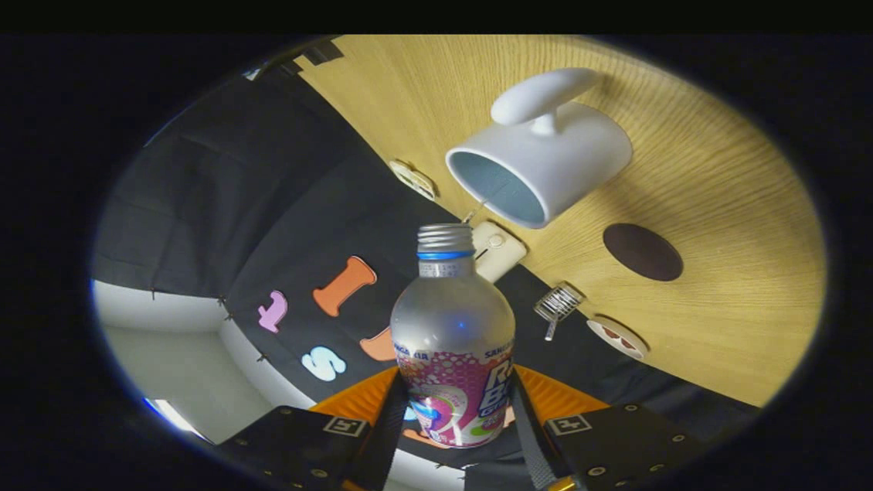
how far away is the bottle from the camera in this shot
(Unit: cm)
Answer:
about 10.1 centimetres
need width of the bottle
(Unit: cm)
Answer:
about 5.6 centimetres
